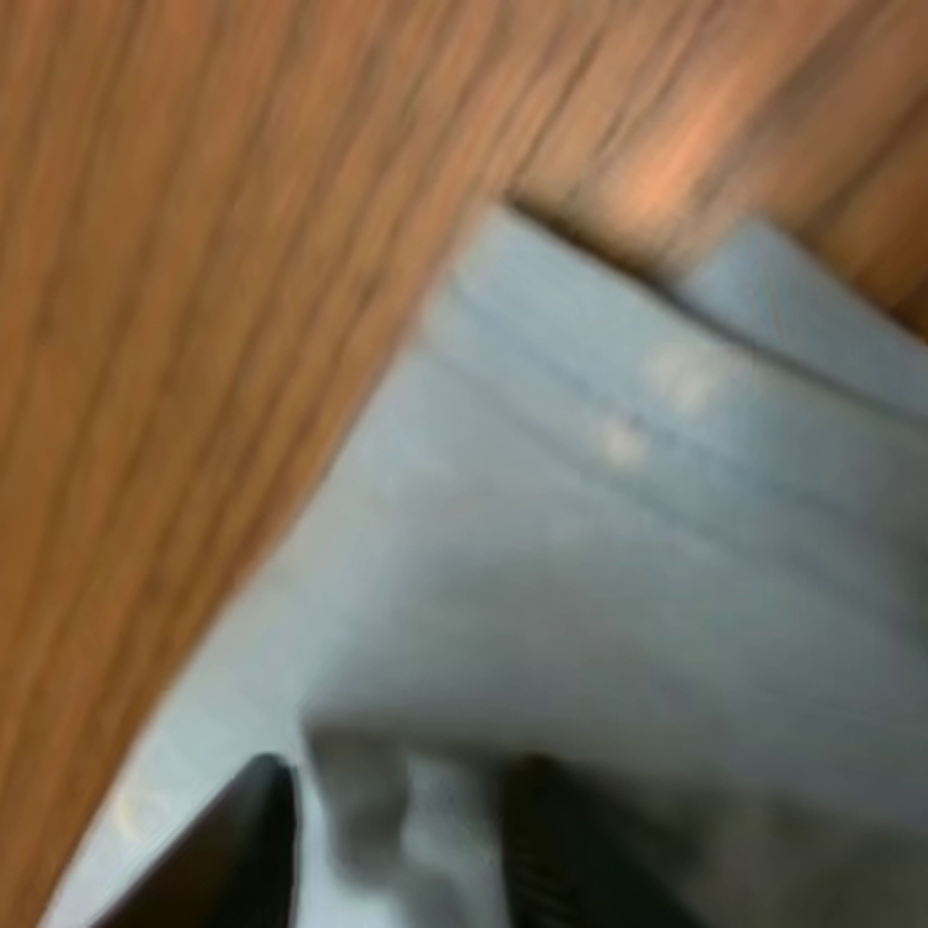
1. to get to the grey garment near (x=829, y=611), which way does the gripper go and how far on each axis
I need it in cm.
right: 4.1, up: 2.6 and back: 0.2
